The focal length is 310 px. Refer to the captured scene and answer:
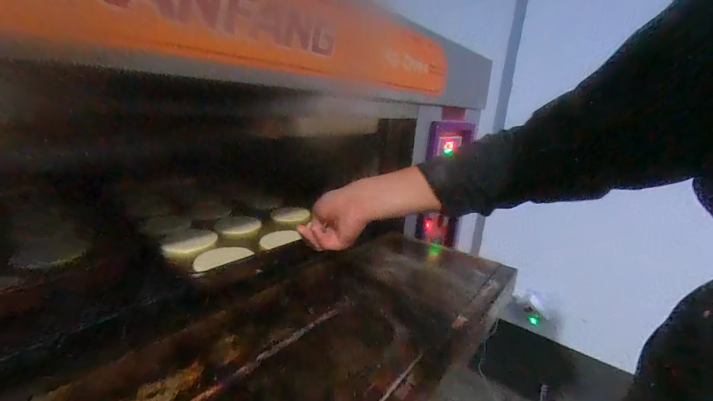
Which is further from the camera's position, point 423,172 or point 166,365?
point 423,172

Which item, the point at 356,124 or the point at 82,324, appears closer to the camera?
the point at 82,324

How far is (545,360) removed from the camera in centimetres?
123.9

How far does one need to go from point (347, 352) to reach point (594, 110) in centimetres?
39.4

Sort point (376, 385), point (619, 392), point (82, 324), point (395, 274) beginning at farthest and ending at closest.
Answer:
point (619, 392), point (395, 274), point (82, 324), point (376, 385)

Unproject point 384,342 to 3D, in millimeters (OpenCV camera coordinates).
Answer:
(33, 170, 370)

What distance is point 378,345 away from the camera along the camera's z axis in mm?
365

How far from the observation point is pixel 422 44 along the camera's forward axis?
0.532m

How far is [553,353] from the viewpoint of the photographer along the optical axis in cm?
123.8

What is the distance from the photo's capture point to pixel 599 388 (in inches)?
45.46

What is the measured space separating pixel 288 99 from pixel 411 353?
17.04 inches

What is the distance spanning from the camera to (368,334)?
0.381m

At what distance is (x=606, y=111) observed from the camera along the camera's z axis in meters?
0.351

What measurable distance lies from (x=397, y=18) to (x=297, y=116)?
0.787 feet

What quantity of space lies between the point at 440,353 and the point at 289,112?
18.02 inches

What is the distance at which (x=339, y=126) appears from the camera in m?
0.582

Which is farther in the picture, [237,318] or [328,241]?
[328,241]

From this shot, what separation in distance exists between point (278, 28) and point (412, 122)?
341mm

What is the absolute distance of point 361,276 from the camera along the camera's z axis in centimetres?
51.0

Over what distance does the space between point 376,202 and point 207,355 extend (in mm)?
279

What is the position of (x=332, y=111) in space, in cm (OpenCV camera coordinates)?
(-4.1, -15.3, 53.4)

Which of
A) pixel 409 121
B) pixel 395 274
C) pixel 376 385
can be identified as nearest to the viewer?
pixel 376 385

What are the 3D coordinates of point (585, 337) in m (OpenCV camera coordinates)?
(0.742, 0.445, 1.009)
